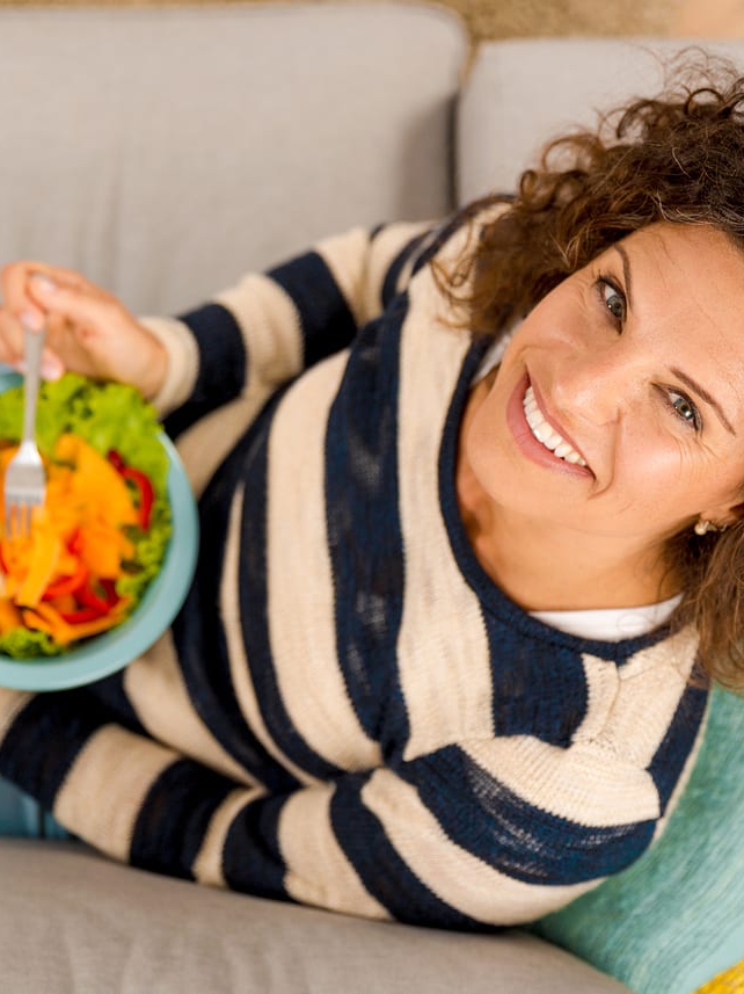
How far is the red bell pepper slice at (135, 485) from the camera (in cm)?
114.4
